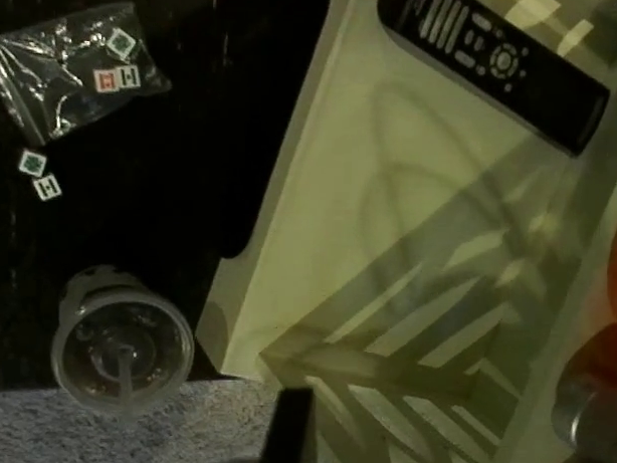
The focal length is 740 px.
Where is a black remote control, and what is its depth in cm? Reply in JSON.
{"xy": [447, 25], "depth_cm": 54.9}
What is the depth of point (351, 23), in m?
0.547
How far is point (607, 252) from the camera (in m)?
0.327
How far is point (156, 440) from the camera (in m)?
1.185
